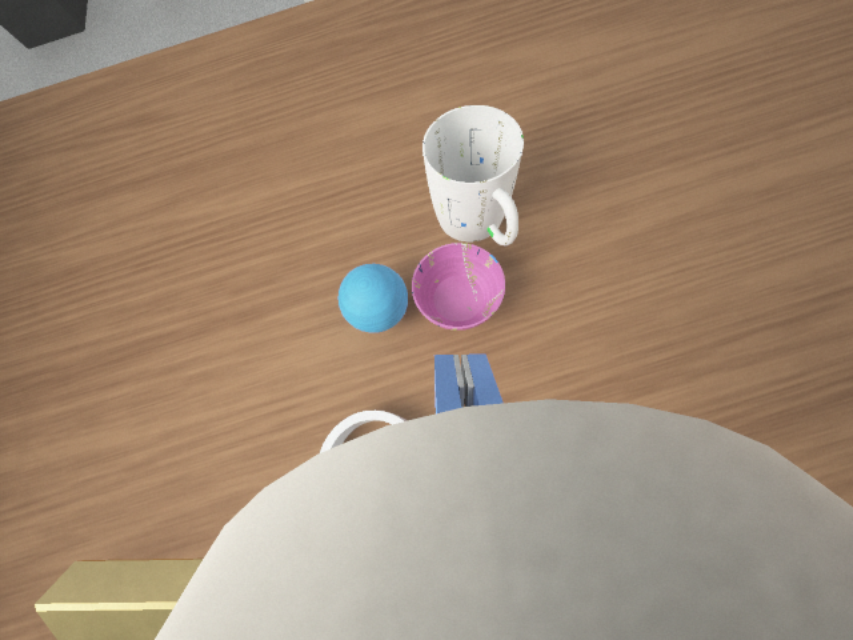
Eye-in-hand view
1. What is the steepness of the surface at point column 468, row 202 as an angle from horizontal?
89°
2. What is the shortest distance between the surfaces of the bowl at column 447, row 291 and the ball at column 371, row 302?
0.5 centimeters
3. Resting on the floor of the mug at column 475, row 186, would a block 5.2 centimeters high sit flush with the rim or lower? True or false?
true
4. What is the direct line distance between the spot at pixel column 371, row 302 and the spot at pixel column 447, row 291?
8.9 centimeters
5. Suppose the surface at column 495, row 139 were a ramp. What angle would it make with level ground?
89°
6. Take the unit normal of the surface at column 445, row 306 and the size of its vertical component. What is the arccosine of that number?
1°
